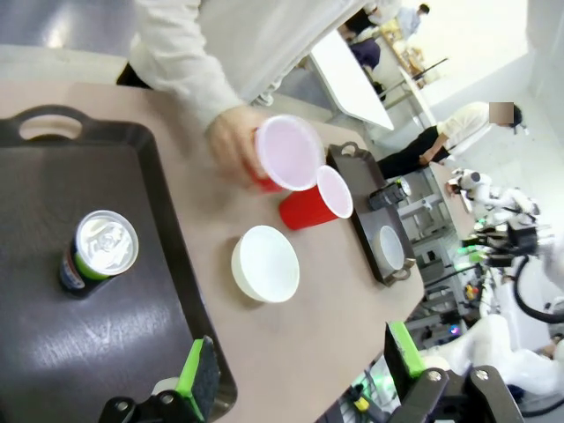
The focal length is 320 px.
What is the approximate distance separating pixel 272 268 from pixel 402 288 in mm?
533

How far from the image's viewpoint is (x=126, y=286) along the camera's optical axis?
1.091 ft

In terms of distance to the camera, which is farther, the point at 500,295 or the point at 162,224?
the point at 500,295

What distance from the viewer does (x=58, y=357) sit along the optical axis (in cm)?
24.4

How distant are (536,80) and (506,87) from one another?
0.535 meters

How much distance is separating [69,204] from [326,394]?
1.602 feet

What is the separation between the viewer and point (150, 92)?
464mm

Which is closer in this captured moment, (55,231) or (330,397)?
(55,231)

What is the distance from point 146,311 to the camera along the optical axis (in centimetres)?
34.0

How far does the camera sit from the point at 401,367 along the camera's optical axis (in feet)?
0.321

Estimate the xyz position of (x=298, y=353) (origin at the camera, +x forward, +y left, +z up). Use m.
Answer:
(0.487, -0.038, -0.220)

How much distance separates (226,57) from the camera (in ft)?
1.764

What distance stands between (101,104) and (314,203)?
14.32 inches

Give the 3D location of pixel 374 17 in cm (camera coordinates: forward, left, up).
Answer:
(265.2, -100.1, 201.2)

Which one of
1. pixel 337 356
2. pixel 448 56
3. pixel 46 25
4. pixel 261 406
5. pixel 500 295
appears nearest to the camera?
pixel 261 406

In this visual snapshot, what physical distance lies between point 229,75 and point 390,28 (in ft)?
12.265

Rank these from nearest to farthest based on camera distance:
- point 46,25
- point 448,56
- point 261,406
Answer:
point 261,406
point 46,25
point 448,56

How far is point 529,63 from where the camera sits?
257.9 centimetres

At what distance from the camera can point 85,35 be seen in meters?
1.293

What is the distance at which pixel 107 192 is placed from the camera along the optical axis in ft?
1.164

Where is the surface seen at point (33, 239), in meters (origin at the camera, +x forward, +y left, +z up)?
(0.267, 0.252, -0.022)

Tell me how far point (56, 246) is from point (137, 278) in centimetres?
10.3

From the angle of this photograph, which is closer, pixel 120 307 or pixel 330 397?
pixel 120 307
